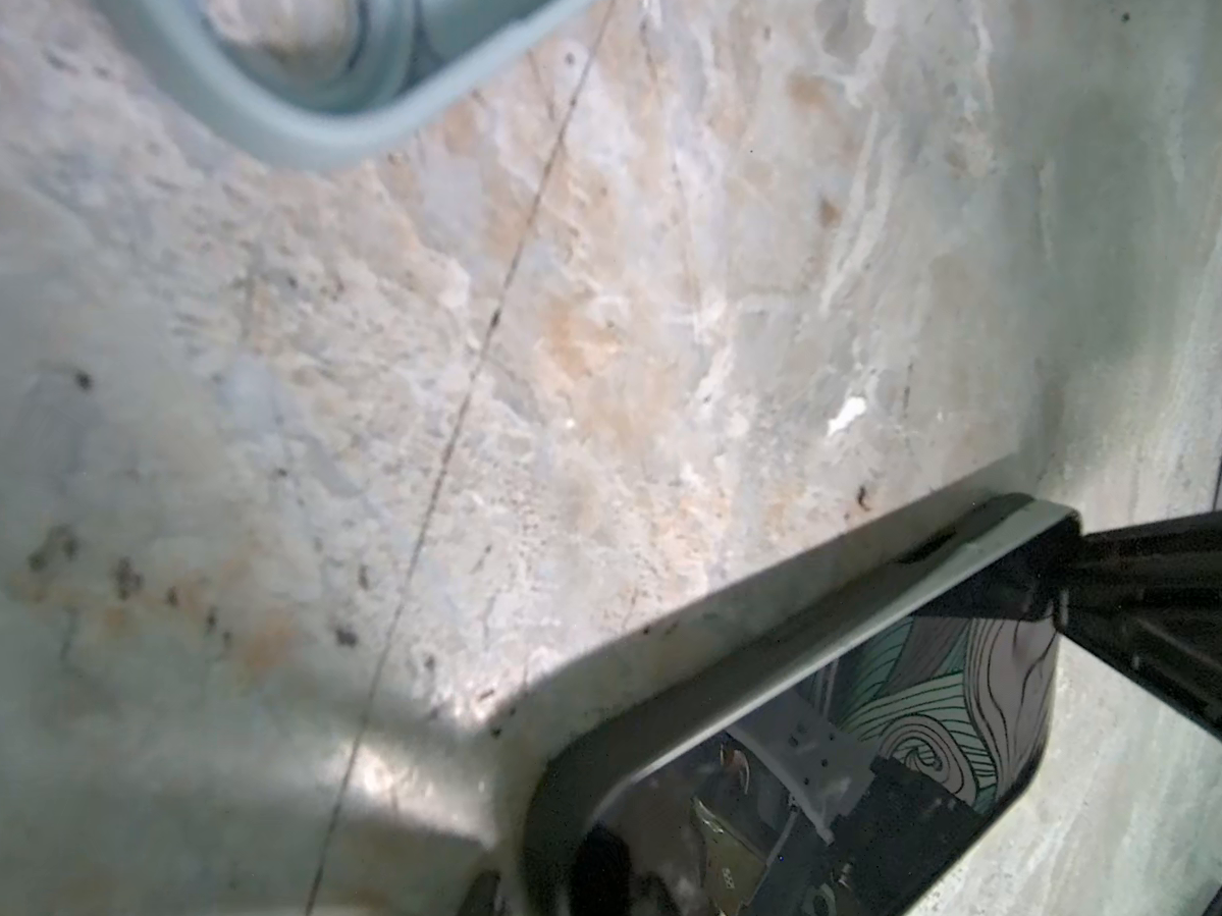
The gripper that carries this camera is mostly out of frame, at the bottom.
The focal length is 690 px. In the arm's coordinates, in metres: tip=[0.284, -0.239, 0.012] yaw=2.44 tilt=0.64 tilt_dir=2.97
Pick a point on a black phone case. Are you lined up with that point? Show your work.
Black phone case: pixel (567, 785)
Where the gripper would land, going straight down: (555, 912)
Offset right in the picture ≈ 0.003 m
Offset up in the picture ≈ 0.016 m
Picture right, in the arm's axes = (cos(yaw), sin(yaw)) = (cos(2.44), sin(2.44)) = (-0.764, 0.645)
Picture up, in the arm's axes = (-sin(yaw), cos(yaw)) = (-0.645, -0.764)
Move = offset right × picture right + offset up × picture up = 0.003 × (-0.764, 0.645) + 0.016 × (-0.645, -0.764) = (-0.013, -0.010) m
Goal = tip + move = (0.284, -0.239) + (-0.013, -0.010) = (0.271, -0.249) m
Length of the move = √((-0.013)² + (-0.010)²) = 0.016 m
Lined up (within 0.02 m)? 0.016 < 0.02, so yes
